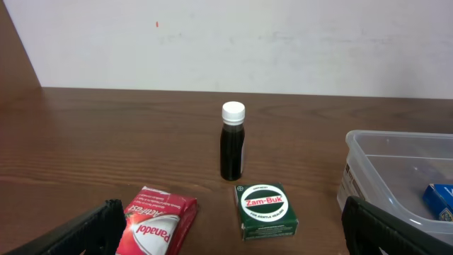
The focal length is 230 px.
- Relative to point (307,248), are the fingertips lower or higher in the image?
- higher
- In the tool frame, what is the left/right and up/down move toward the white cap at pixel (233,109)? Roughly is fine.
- right: 1 cm; down: 3 cm
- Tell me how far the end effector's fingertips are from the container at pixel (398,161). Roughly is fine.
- 29 cm
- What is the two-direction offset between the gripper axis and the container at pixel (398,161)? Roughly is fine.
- right: 22 cm; down: 9 cm
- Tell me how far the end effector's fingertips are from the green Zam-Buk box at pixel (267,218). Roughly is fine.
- 18 cm
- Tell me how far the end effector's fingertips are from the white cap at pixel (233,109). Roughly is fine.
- 20 cm
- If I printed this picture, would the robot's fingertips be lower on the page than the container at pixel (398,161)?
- yes
